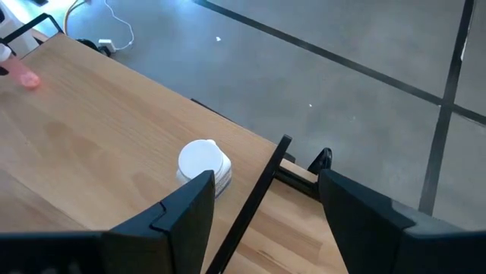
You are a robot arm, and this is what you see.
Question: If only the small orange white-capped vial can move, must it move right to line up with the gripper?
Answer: yes

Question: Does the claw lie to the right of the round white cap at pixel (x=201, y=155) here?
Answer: yes

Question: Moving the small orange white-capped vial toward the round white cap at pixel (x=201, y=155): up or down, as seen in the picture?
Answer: down

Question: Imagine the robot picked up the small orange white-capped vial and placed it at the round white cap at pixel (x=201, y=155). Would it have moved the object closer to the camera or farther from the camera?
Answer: closer

